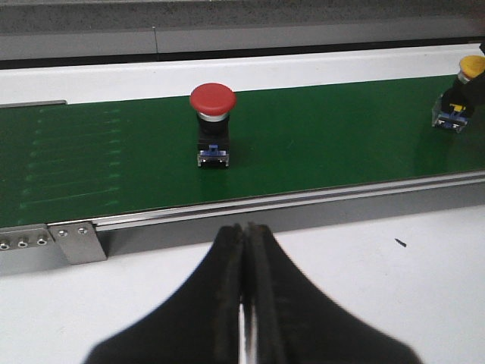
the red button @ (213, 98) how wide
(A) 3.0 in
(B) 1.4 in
(B)
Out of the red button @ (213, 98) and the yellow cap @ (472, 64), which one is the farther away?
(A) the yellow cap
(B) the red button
(A)
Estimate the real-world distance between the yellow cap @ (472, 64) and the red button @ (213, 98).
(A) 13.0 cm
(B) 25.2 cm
(B)
